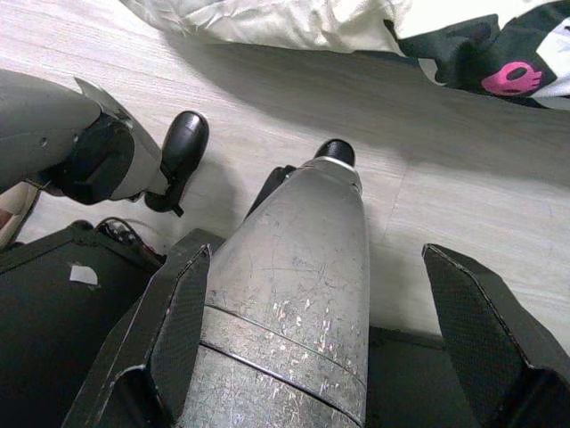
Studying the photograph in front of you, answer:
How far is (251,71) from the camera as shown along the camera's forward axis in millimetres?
584

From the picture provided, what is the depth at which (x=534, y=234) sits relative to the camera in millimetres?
637

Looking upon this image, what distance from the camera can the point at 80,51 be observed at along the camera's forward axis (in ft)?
1.928

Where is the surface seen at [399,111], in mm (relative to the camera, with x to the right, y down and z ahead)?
(185, -157, 586)

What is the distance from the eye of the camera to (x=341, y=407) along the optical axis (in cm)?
10.9

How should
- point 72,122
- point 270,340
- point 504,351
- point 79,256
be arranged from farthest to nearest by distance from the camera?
point 79,256 → point 72,122 → point 270,340 → point 504,351

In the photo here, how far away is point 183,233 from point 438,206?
0.458 metres

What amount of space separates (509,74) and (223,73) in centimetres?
42.0

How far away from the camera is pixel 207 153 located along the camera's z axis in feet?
2.057

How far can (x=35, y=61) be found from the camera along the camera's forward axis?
59.4 centimetres

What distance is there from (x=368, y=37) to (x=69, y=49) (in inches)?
20.15

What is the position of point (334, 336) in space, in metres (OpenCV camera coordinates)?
(0.017, 0.044, 0.124)

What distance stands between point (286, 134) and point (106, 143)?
35.6 cm

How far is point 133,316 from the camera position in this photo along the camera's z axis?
0.075 metres

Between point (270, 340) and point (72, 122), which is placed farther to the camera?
point (72, 122)

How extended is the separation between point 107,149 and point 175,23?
199 mm

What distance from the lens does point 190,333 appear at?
0.086 meters

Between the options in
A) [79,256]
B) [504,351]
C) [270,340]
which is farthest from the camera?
[79,256]

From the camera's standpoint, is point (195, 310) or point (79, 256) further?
point (79, 256)

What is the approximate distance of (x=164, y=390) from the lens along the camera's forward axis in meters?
0.071

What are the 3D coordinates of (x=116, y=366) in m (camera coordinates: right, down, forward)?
(-0.031, 0.029, 0.065)

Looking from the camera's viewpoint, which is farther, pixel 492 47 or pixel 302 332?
pixel 492 47

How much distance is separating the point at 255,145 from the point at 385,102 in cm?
22.5
